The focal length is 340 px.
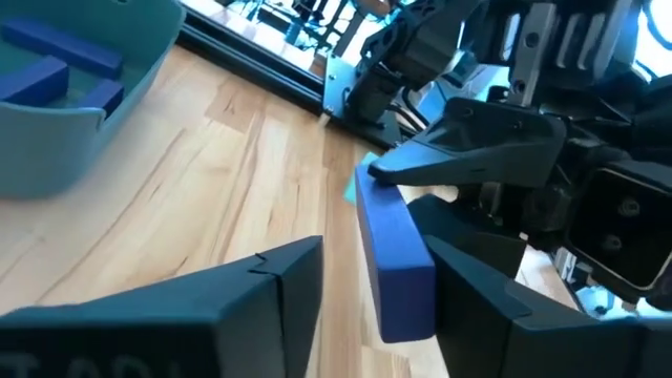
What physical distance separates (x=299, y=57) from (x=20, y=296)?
1.585 ft

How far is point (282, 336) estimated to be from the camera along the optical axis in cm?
6.2

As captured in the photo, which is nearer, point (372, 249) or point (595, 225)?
point (372, 249)

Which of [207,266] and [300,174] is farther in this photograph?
[300,174]

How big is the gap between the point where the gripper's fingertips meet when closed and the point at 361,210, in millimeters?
23

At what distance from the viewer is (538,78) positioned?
0.522 feet

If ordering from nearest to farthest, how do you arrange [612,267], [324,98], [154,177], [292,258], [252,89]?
[292,258], [612,267], [154,177], [252,89], [324,98]

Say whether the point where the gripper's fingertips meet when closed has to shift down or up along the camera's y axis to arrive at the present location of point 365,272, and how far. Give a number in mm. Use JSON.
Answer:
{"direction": "down", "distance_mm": 52}

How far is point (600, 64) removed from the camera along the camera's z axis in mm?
145

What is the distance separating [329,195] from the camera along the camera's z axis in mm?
350

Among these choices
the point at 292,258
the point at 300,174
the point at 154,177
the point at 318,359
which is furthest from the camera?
the point at 300,174

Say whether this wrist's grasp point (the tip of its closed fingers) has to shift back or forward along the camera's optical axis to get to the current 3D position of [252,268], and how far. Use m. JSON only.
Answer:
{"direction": "back", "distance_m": 0.038}

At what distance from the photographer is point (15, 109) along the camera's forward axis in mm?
146

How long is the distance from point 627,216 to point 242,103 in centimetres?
34.9

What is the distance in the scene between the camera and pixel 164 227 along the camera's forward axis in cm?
23.1

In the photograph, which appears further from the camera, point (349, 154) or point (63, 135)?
point (349, 154)

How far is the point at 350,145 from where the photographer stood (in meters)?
0.443

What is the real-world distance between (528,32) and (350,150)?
29.2cm

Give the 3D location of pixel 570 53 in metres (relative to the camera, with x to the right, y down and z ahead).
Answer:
(0.103, -0.062, 0.150)

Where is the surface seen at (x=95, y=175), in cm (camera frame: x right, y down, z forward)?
(-16.6, -1.2, 22.9)

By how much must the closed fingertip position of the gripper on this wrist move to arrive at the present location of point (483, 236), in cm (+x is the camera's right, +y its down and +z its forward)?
(5.8, 0.2, 5.2)

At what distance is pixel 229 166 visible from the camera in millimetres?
303

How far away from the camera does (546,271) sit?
19.78 inches

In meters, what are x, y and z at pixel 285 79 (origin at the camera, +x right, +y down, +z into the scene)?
(-0.069, -0.144, 0.430)

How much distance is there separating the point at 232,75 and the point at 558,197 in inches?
14.52

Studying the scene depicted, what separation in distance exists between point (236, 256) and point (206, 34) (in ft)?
1.040

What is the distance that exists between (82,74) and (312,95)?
0.800 ft
